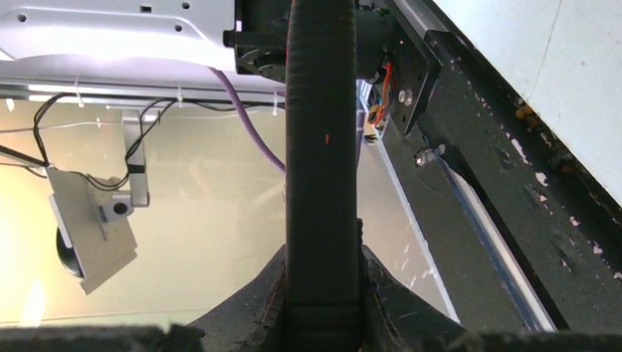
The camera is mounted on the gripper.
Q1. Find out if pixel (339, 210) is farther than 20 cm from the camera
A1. Nope.

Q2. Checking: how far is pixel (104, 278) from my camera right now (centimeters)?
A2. Roughly 69.9 cm.

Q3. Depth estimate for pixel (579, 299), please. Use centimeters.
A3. Roughly 19.6 cm.

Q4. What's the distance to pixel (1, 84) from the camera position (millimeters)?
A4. Roughly 685 mm.

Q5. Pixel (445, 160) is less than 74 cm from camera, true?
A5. Yep.

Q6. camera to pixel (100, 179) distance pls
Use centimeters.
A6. Roughly 83.1 cm.

